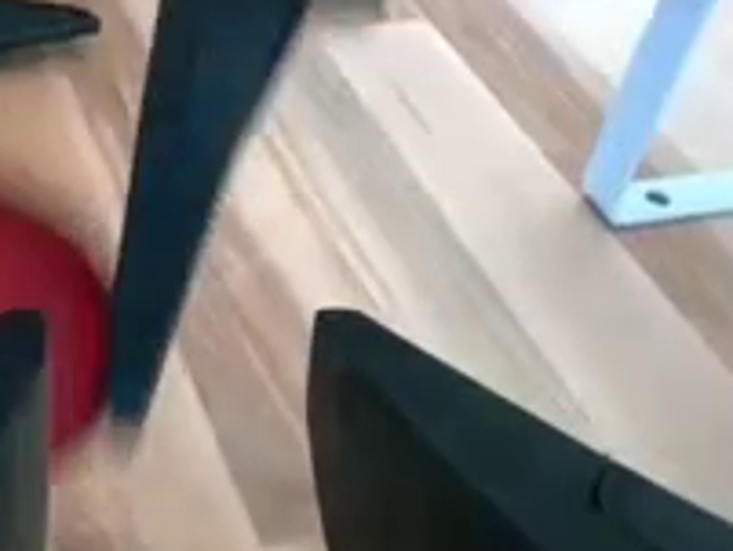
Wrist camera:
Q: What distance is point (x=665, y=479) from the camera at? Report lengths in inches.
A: I'd say 11.5 inches.
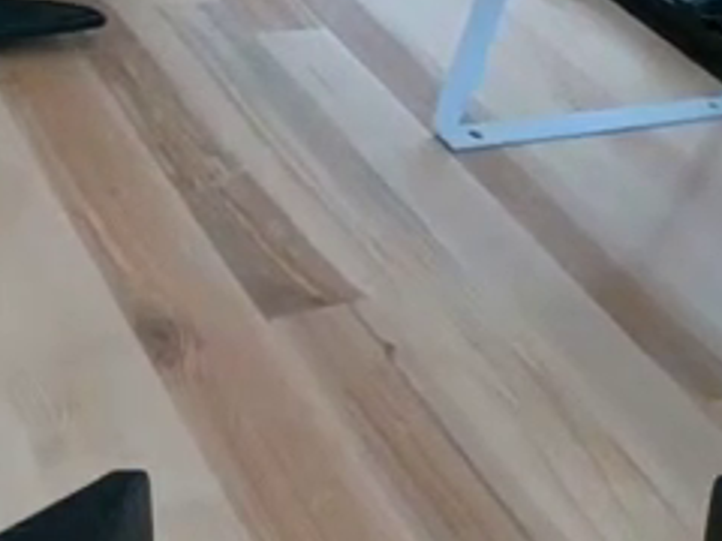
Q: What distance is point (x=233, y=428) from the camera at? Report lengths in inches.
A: I'd say 11.1 inches.
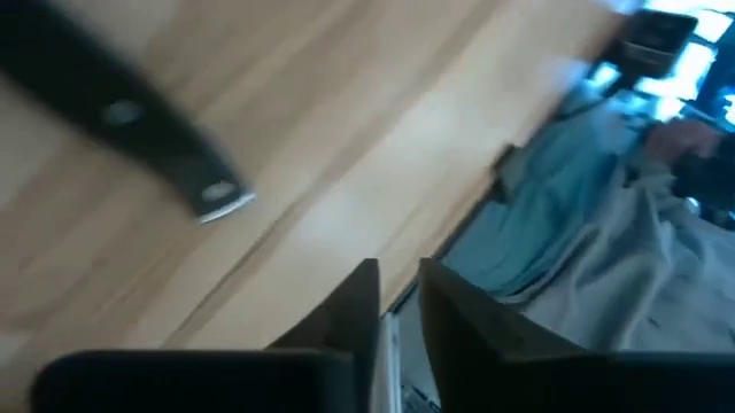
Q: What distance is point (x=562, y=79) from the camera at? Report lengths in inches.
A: I'd say 12.7 inches.
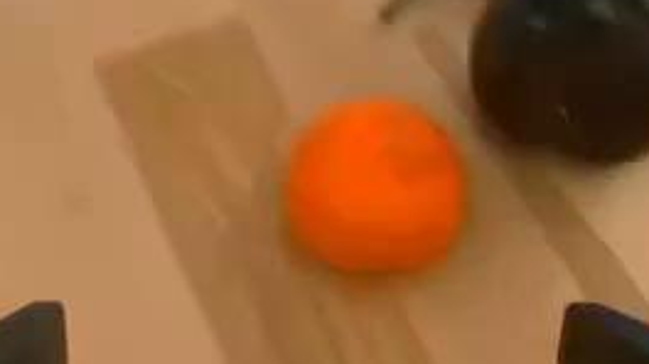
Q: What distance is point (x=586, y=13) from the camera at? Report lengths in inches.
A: I'd say 7.4 inches.
